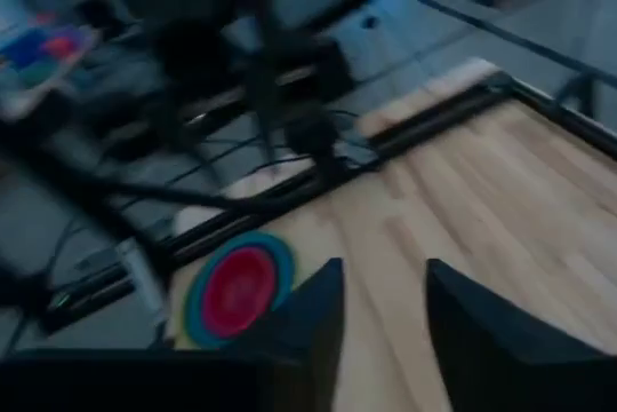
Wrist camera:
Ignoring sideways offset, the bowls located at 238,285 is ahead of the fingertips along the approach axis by 34 cm.
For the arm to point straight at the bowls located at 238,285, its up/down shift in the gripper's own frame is 22 cm down.
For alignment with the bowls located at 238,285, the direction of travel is left.
